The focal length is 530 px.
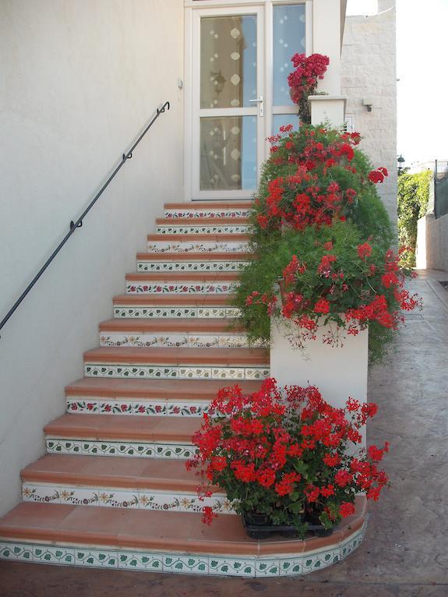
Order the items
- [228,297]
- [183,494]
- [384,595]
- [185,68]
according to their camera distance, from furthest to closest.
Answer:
[185,68] → [228,297] → [183,494] → [384,595]

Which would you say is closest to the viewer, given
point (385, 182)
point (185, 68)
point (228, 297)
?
point (228, 297)

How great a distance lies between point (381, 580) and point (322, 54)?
5.15m

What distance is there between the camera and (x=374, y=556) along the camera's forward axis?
8.00ft

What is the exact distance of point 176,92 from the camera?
5930 mm

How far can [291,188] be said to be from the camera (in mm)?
3404

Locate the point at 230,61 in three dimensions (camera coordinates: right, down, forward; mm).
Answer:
(73, -2794, 6238)

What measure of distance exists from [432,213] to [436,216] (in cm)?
48

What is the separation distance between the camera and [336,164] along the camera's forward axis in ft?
12.1

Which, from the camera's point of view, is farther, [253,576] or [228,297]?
[228,297]

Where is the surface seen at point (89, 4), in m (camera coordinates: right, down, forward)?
(-0.94, -2.05, 3.70)

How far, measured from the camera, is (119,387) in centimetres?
328

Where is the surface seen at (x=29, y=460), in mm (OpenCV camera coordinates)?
(-1057, 882, 2876)

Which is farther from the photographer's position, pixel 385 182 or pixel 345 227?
pixel 385 182

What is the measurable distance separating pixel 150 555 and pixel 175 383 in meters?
1.15

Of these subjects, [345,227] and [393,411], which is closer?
[345,227]

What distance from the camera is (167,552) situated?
2.38 metres

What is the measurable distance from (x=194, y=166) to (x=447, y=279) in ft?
19.5

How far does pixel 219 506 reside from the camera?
2621 millimetres

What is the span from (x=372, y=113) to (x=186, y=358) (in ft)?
23.4

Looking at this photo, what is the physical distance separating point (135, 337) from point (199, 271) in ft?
3.22

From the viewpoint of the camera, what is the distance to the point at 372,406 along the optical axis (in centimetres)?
253

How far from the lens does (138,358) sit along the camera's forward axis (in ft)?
11.5
